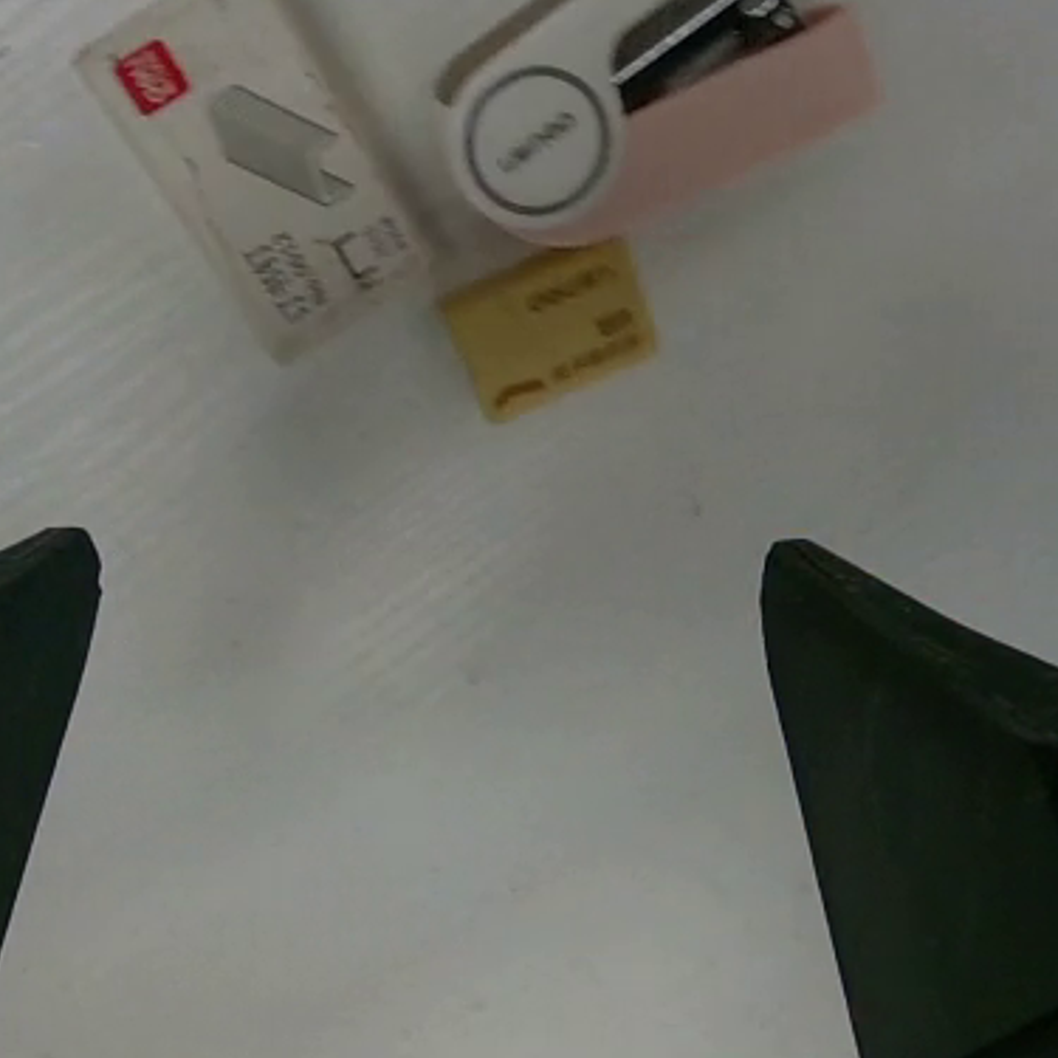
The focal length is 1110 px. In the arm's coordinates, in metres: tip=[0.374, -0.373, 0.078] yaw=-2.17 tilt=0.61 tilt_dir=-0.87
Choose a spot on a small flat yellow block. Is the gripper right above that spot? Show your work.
Small flat yellow block: at (554, 328)
Spot straight below the gripper: (383, 446)
Error right in the picture: about 0.027 m
Error up in the picture: about 0.022 m
Picture right, in the arm's axes = (cos(yaw), sin(yaw)) = (cos(-2.17), sin(-2.17)) = (-0.564, -0.826)
Picture up, in the arm's axes = (-sin(yaw), cos(yaw)) = (0.826, -0.564)
Move = error right * picture right + error up * picture up = 0.027 * (-0.564, -0.826) + 0.022 * (0.826, -0.564) = (0.003, -0.035) m
New position = tip + move = (0.374, -0.373) + (0.003, -0.035) = (0.377, -0.408) m
Distance to move = sqrt(0.003^2 + (-0.035)^2) = 0.035 m
Lined up (within 0.02 m)? 0.035 >= 0.02, so no
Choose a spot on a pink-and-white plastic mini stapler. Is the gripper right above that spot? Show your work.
Pink-and-white plastic mini stapler: at (661, 91)
Spot straight below the gripper: (383, 446)
Error right in the picture: about 0.039 m
Error up in the picture: about 0.060 m
Picture right, in the arm's axes = (cos(yaw), sin(yaw)) = (cos(-2.17), sin(-2.17)) = (-0.564, -0.826)
Picture up, in the arm's axes = (-sin(yaw), cos(yaw)) = (0.826, -0.564)
Move = error right * picture right + error up * picture up = 0.039 * (-0.564, -0.826) + 0.060 * (0.826, -0.564) = (0.028, -0.066) m
New position = tip + move = (0.374, -0.373) + (0.028, -0.066) = (0.402, -0.439) m
Distance to move = sqrt(0.028^2 + (-0.066)^2) = 0.072 m
Lined up (within 0.02 m)? 0.072 >= 0.02, so no
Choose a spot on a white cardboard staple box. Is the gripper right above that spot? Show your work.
White cardboard staple box: at (252, 198)
Spot straight below the gripper: (383, 446)
Error right in the picture: about -0.020 m
Error up in the picture: about 0.044 m
Picture right, in the arm's axes = (cos(yaw), sin(yaw)) = (cos(-2.17), sin(-2.17)) = (-0.564, -0.826)
Picture up, in the arm's axes = (-sin(yaw), cos(yaw)) = (0.826, -0.564)
Move = error right * picture right + error up * picture up = -0.020 * (-0.564, -0.826) + 0.044 * (0.826, -0.564) = (0.048, -0.008) m
New position = tip + move = (0.374, -0.373) + (0.048, -0.008) = (0.422, -0.381) m
Distance to move = sqrt(0.048^2 + (-0.008)^2) = 0.049 m
Lined up (within 0.02 m)? 0.049 >= 0.02, so no
